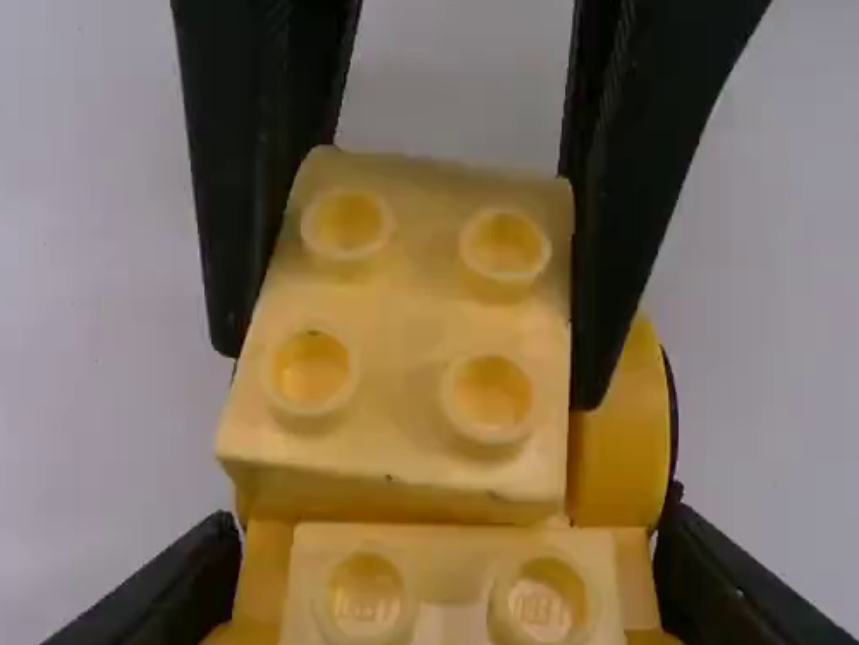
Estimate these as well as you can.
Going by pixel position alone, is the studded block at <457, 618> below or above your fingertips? below
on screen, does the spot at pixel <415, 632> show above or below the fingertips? below
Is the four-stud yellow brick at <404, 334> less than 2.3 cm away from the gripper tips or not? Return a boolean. false
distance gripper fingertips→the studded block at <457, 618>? 3.7 cm
